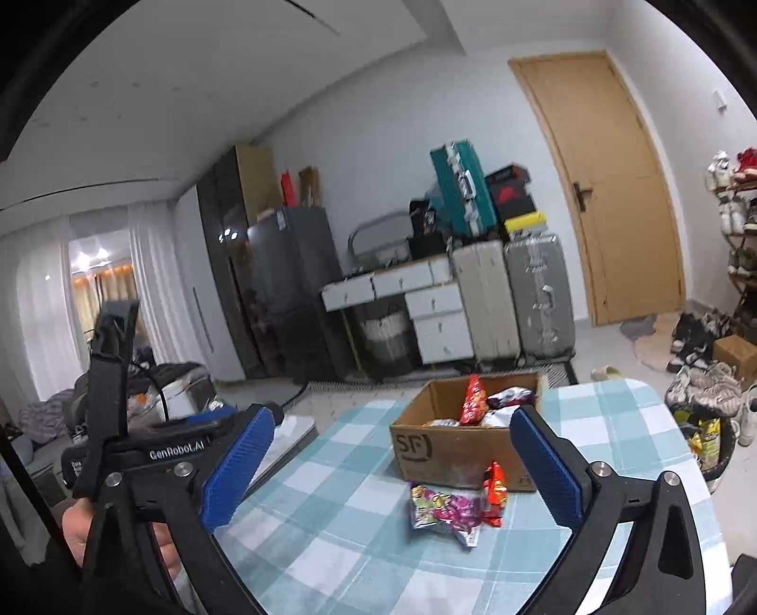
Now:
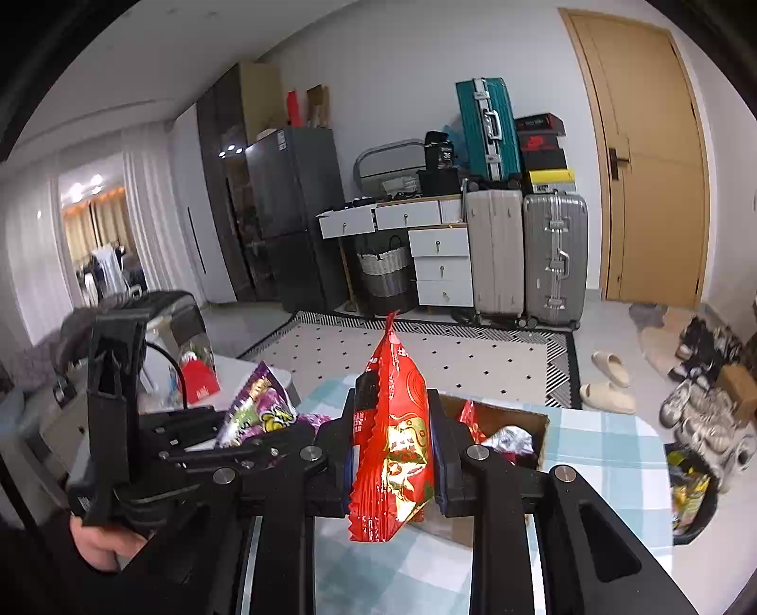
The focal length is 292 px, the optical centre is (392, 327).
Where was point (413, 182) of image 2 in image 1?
[403, 250]
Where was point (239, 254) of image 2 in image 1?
[246, 333]
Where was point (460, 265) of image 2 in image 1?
[455, 319]
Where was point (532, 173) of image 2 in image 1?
[508, 222]
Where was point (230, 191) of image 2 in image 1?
[234, 271]
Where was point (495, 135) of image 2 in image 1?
[469, 194]
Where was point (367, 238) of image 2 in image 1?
[367, 308]
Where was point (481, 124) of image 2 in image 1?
[456, 186]
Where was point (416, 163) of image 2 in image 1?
[404, 233]
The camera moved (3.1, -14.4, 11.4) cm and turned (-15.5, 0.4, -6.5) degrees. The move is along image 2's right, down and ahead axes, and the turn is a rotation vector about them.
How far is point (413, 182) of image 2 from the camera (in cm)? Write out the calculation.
In image 1: (403, 250)
Lens distortion: too large to triangulate
Estimated depth ≈ 190.6 cm
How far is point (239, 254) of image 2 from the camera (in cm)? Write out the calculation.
In image 1: (246, 333)
Lens distortion: too large to triangulate
Estimated depth ≈ 284.6 cm
